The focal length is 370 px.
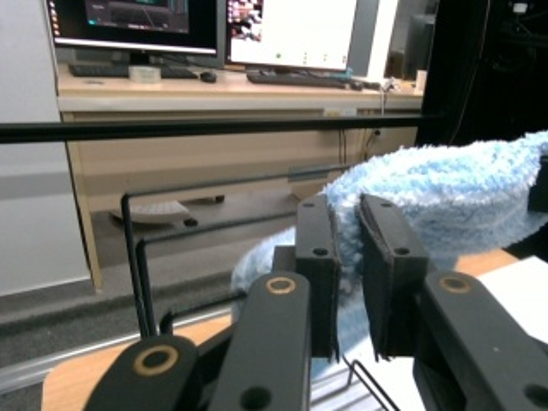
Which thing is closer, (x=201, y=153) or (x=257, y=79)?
(x=201, y=153)

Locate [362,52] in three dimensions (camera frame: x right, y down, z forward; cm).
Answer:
(70.8, -122.4, 291.3)

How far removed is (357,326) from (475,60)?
1534 millimetres

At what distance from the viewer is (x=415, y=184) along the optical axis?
4.17 inches

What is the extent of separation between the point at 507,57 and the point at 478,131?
0.30 metres

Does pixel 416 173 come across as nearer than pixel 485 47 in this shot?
Yes

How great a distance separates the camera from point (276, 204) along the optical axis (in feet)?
7.29

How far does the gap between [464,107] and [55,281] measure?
1.64m

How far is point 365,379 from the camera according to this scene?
0.42 meters

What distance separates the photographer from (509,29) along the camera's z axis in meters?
1.30

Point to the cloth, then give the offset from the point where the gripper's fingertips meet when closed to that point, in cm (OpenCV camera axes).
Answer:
[446,194], offset (3.2, -1.1, -0.6)

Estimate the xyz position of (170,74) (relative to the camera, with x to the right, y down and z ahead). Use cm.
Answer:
(-39.3, -50.3, 146.1)

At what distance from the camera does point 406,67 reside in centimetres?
234.1

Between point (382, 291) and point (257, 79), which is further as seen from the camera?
point (257, 79)

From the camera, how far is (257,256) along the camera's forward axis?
0.421ft

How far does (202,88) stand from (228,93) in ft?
0.31

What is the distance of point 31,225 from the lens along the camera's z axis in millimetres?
1238

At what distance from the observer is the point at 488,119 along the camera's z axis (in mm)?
1468
